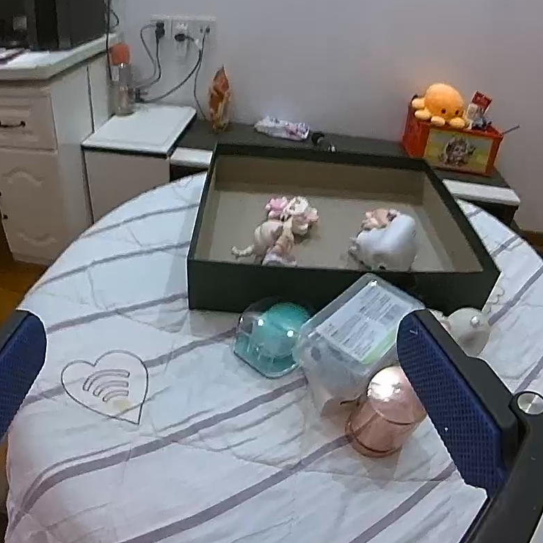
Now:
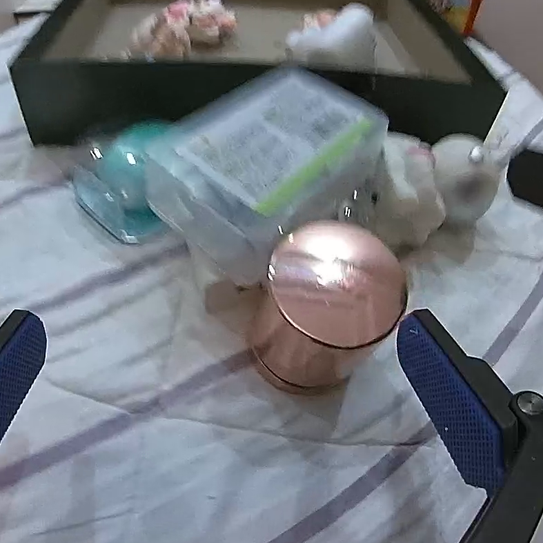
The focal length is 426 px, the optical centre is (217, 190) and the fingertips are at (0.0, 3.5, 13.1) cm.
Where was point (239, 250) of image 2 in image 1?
[348, 383]
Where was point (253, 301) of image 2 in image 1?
[350, 409]
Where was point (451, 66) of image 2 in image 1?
[469, 255]
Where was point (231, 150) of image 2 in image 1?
[345, 331]
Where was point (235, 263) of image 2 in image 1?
[345, 390]
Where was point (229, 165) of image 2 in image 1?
[345, 339]
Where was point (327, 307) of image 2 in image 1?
[396, 404]
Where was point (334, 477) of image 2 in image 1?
[396, 497]
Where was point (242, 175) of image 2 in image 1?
[352, 344]
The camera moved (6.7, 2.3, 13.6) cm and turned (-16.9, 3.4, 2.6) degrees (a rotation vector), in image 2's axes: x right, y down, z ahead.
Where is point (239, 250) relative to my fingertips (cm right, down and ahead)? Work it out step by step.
Same point in image 1: (348, 383)
Lens distortion: too large to triangulate
Depth by eye ≈ 13.6 cm
Right of the camera = (x − centre x) × depth ÷ focal length = (239 − 217) × 13.6 ÷ 426 = 0.7 cm
Down from the camera = (y − centre y) × depth ÷ focal length = (250 − 190) × 13.6 ÷ 426 = 1.9 cm
From the fingertips = (right, down, depth) − fingertips = (0.7, 1.9, 13.6) − (0.0, 3.5, 13.1) = (0.7, -1.6, 0.5) cm
Between the fingers? maybe
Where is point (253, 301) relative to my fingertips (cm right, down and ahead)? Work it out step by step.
Same point in image 1: (350, 409)
Lens distortion: too large to triangulate
Depth by eye ≈ 17.1 cm
Right of the camera = (x − centre x) × depth ÷ focal length = (253 − 217) × 17.1 ÷ 426 = 1.4 cm
Down from the camera = (y − centre y) × depth ÷ focal length = (301 − 190) × 17.1 ÷ 426 = 4.5 cm
From the fingertips = (right, down, depth) − fingertips = (1.4, 4.5, 17.1) − (0.0, 3.5, 13.1) = (1.4, 1.0, 4.0) cm
Between the fingers? no
